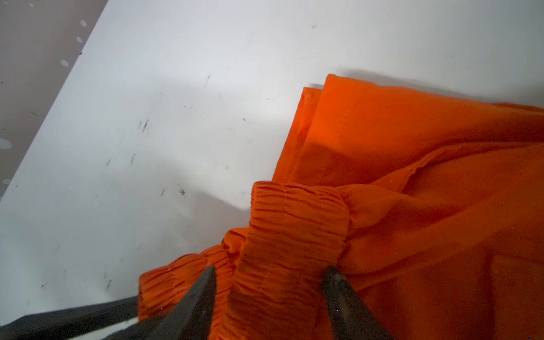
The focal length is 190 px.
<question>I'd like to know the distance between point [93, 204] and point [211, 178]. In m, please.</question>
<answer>Approximately 0.155m.</answer>
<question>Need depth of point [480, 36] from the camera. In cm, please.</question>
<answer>Around 12.5cm.</answer>
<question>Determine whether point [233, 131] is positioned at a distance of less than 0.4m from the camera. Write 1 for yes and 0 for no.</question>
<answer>1</answer>
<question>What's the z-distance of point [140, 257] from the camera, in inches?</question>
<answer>Maybe 6.9in.</answer>
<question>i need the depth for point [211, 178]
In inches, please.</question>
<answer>Estimated at 6.7in.</answer>
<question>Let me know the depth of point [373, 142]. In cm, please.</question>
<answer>It's roughly 11.6cm from the lens.</answer>
